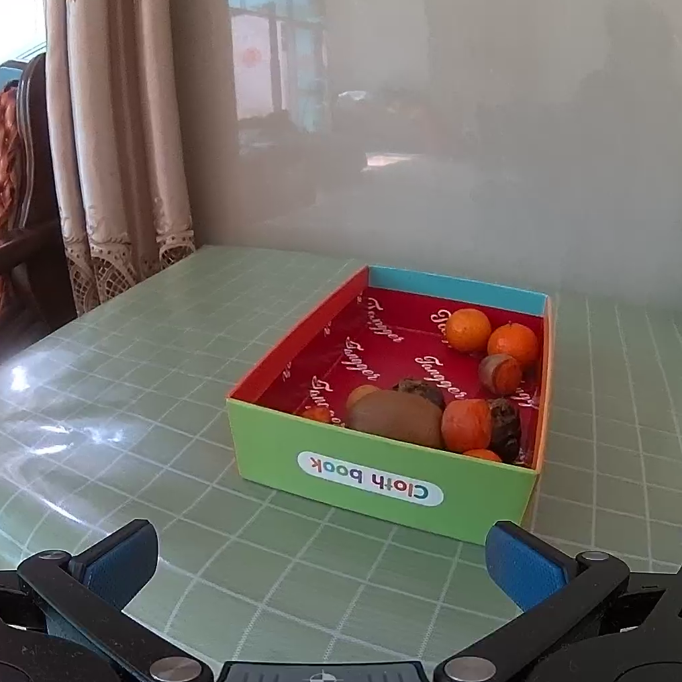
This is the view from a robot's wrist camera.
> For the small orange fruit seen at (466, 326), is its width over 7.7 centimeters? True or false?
false
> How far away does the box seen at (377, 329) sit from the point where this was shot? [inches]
Estimated at 18.2 inches.
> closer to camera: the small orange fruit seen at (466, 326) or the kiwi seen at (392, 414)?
The kiwi is closest.
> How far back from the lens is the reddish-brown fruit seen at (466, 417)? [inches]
10.7 inches.
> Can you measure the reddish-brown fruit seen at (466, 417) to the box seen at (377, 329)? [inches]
Close to 8.2 inches.
